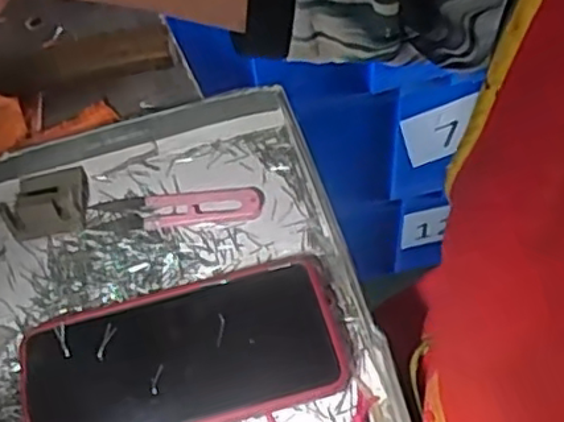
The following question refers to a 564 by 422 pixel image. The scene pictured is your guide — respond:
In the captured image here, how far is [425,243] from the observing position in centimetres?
110.8

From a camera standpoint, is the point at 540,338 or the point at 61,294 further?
the point at 61,294

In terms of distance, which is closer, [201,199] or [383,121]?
[201,199]

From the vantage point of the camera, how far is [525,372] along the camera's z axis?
0.807ft

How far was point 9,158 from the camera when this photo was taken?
44.1 centimetres

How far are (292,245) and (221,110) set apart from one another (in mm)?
97

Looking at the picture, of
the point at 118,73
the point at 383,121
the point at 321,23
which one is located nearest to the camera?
the point at 321,23

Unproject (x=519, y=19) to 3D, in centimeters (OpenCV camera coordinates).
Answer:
(7.7, -6.2, 23.9)

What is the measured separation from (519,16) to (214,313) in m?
0.217

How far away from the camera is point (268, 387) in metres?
0.362

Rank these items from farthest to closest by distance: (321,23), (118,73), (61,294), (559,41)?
(118,73) > (61,294) > (321,23) > (559,41)

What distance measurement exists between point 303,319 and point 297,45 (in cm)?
13.8

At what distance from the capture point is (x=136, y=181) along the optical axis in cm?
45.6

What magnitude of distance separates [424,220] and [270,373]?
2.384ft

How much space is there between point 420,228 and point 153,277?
718 mm

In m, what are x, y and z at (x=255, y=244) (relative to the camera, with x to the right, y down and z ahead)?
(-0.015, 0.020, 0.427)

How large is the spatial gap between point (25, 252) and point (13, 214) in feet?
0.083

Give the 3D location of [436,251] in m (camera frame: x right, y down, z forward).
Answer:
(0.235, 0.061, 1.122)

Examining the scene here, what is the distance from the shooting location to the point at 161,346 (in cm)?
37.7

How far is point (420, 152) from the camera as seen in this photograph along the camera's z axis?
34.72 inches

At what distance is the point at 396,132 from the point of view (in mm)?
841

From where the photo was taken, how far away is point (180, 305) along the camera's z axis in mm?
387

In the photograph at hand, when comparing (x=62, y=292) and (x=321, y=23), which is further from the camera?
(x=62, y=292)
